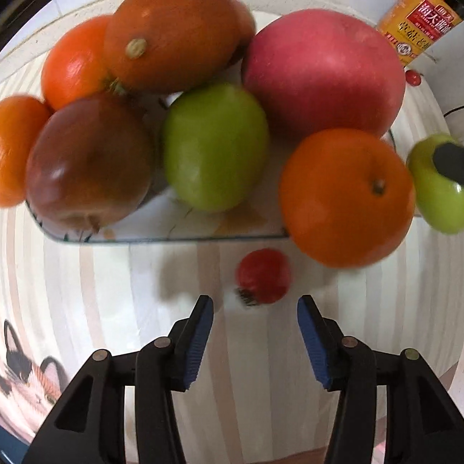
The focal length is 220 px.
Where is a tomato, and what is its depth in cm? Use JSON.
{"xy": [263, 276], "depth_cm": 11.9}
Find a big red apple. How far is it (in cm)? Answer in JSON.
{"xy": [324, 68], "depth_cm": 6.8}
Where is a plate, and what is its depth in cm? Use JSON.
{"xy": [167, 234], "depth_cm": 12.4}
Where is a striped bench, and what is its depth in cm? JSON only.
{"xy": [110, 303], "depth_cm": 11.5}
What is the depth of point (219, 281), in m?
0.130
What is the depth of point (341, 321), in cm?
14.8
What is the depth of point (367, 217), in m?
0.071
